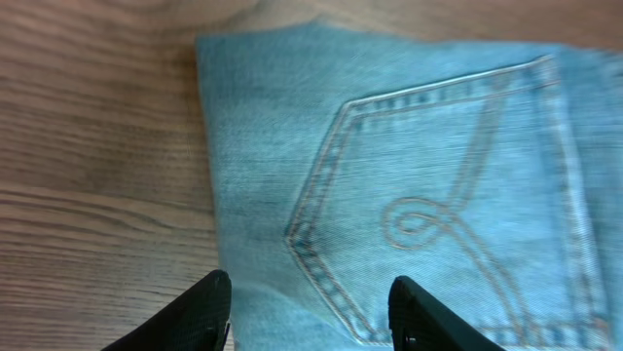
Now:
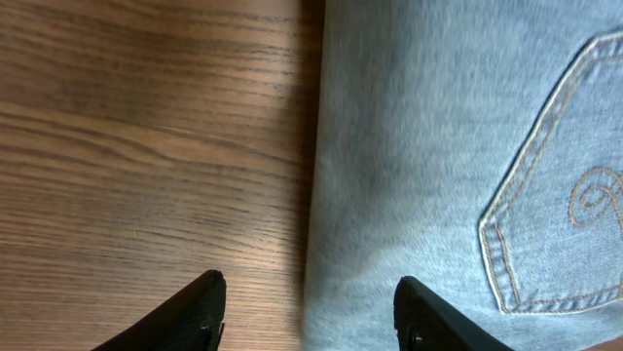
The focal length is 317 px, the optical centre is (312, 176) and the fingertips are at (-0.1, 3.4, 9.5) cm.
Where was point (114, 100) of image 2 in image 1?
[126, 182]
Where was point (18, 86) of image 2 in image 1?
[51, 174]
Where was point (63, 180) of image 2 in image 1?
[78, 248]
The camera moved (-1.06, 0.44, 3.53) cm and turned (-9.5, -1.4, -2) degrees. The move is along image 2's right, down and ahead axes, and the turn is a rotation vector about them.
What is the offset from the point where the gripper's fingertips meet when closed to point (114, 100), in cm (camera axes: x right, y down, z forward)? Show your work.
In image 1: (126, 182)
Lens distortion: small
Without the rotation = (126, 182) rotated by (9.5, 1.4, 2) degrees = (135, 123)
Parallax in y = 123 - 100 = 23 px
Pixels from centre = 123 - 176 = -53 px
Depth = (focal length * move down - pixels from centre * move ahead) / parallax = (317 * 0.44 - (-53) * 3.53) / 23 = (139.48 - (-187.09)) / 23 = 326.57 / 23 = 14.2 cm
Right of the camera = (x - centre x) * depth / focal length = (114 - 312) * 14.2 / 317 = -8.9 cm
Down from the camera = (y - centre y) * depth / focal length = (100 - 176) * 14.2 / 317 = -3.4 cm
From the fingertips = (right, down, depth) - fingertips = (-8.9, -3.4, 14.2) - (-0.1, 3.4, 9.5) = (-8.8, -6.8, 4.7) cm
If I closed now, would that point be between the fingertips? no
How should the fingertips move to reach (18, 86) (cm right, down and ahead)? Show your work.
In image 1: (51, 174)
Lens distortion: small
Without the rotation = (51, 174) rotated by (9.5, 1.4, 2) degrees = (61, 112)
Parallax in x = 61 - 18 = 43 px
Pixels from centre = 61 - 312 = -251 px
Depth = (focal length * move right - pixels from centre * move ahead) / parallax = (317 * (-1.06) - (-251) * 3.53) / 43 = (-336.02 - (-886.03)) / 43 = 550.01 / 43 = 12.8 cm
Right of the camera = (x - centre x) * depth / focal length = (18 - 312) * 12.8 / 317 = -11.9 cm
Down from the camera = (y - centre y) * depth / focal length = (86 - 176) * 12.8 / 317 = -3.6 cm
From the fingertips = (right, down, depth) - fingertips = (-11.9, -3.6, 12.8) - (-0.1, 3.4, 9.5) = (-11.8, -7.0, 3.3) cm
If I closed now, would that point be between the fingertips? no
